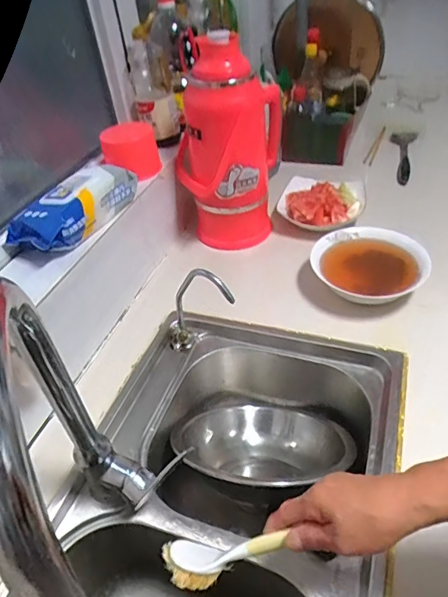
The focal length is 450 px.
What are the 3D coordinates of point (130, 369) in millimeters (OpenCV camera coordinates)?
(-150, 114, 729)

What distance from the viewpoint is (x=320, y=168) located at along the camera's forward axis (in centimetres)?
116.2

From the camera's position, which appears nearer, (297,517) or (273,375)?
(297,517)

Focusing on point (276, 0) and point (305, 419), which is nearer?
point (305, 419)

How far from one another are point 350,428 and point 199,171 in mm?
532

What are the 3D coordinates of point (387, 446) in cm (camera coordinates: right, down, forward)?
(21.4, 19.4, 59.3)

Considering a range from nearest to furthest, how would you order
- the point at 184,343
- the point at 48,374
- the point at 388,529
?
the point at 388,529
the point at 48,374
the point at 184,343

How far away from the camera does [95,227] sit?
727mm

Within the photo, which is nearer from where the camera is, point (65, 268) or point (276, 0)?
point (65, 268)

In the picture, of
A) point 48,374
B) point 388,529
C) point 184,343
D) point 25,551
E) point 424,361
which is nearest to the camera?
point 25,551

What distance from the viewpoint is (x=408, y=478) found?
1.232 ft

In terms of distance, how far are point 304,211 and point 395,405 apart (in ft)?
1.486

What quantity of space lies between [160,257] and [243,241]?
187 millimetres

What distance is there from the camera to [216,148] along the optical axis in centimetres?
81.9

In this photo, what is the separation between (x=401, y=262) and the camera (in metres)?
0.813

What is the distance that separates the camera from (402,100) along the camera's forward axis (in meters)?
1.456

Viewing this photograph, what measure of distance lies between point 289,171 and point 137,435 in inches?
31.47

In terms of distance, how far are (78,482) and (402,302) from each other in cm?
57.7

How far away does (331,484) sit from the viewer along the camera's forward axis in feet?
1.334

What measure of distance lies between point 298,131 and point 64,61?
64.8 cm

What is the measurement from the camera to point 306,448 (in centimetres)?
73.5

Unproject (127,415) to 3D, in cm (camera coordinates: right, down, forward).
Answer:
(-14.2, 17.1, 66.5)

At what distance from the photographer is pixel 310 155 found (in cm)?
132.8
